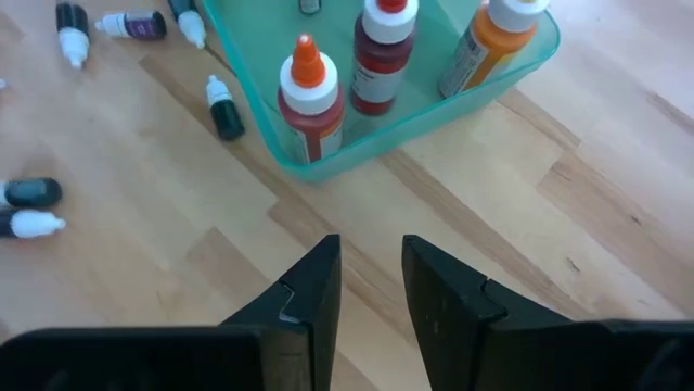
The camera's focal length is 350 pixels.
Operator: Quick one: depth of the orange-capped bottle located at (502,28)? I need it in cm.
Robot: About 19 centimeters.
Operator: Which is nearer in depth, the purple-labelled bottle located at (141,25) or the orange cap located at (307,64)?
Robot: The orange cap is nearer.
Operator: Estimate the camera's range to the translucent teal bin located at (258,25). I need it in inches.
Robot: About 11 inches.
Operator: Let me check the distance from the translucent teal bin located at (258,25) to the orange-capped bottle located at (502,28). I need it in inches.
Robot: 7 inches or so.
